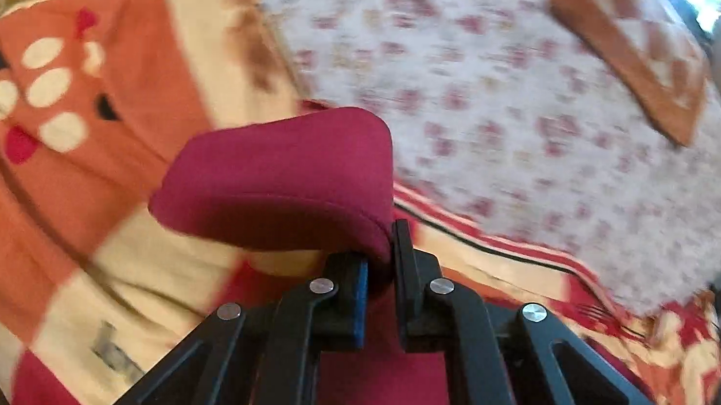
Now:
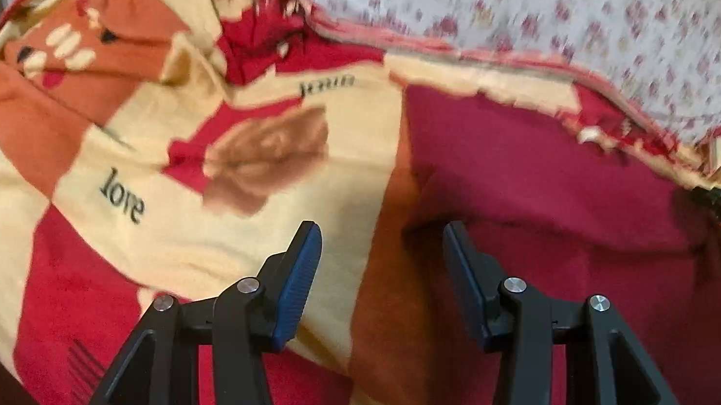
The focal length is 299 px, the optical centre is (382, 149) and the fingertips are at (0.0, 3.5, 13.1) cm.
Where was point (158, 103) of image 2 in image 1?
[163, 241]
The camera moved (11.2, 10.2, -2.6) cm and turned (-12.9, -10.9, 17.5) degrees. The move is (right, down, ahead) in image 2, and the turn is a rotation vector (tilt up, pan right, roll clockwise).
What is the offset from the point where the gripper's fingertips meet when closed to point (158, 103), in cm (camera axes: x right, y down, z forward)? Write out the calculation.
In image 1: (163, 241)
Lens distortion: too large to triangulate
Depth ≈ 21.7 cm
Right of the camera ≈ -20.7 cm
Down from the camera ≈ -4.3 cm
From the fingertips = (right, down, depth) - fingertips = (-20.7, -4.3, 21.7) - (0.0, 3.5, 13.1) = (-20.7, -7.8, 8.6) cm
If I closed now, would that point be between the fingertips? no
